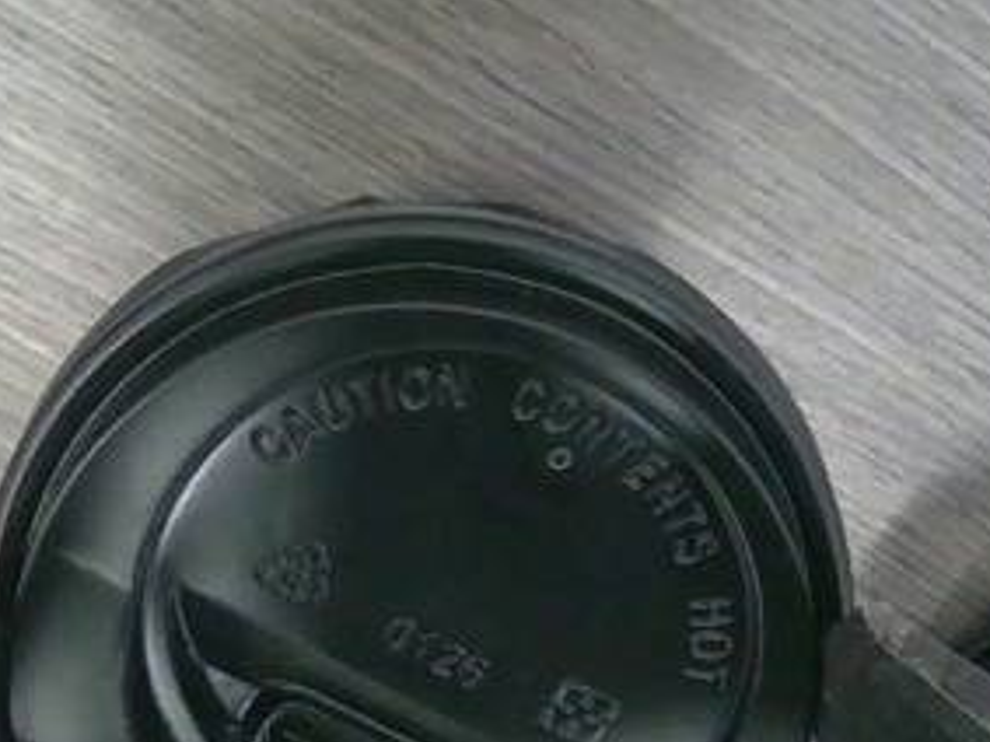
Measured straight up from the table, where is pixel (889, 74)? 0 mm
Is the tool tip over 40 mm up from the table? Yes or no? yes
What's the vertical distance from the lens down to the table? 234 mm
